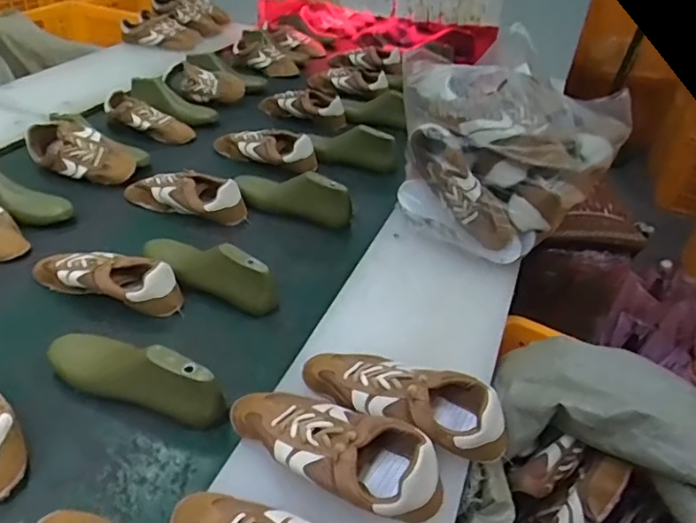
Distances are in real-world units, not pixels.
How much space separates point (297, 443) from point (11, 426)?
31.7 centimetres

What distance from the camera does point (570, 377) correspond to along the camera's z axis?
25.54 inches

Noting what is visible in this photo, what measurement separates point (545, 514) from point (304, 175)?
67.0 centimetres

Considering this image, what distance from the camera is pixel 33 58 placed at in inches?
71.40

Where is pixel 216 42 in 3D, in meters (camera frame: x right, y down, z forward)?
(-0.424, -0.704, 1.741)

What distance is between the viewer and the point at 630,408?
58.9 cm

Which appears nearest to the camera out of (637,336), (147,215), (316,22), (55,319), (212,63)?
(55,319)

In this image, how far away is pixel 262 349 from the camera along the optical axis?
78.9 centimetres

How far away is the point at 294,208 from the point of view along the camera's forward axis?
1.047 metres

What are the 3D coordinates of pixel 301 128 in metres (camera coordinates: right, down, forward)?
(-0.119, -0.338, 1.376)

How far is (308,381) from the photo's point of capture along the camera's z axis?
0.665 meters

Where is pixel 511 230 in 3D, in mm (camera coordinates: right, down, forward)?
(257, -49, 848)

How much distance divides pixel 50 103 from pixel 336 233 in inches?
33.02

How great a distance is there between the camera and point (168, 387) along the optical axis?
64.7cm

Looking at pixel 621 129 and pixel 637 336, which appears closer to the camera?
pixel 621 129

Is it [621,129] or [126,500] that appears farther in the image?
[621,129]

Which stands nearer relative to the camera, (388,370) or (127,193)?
(388,370)

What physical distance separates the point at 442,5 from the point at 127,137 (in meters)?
1.078

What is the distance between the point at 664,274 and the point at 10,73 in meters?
2.548

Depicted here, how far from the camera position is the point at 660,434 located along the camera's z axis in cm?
58.1

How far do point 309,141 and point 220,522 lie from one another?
0.852 meters

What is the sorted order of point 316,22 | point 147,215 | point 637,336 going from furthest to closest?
point 316,22, point 637,336, point 147,215

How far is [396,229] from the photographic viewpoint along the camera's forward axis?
3.162ft
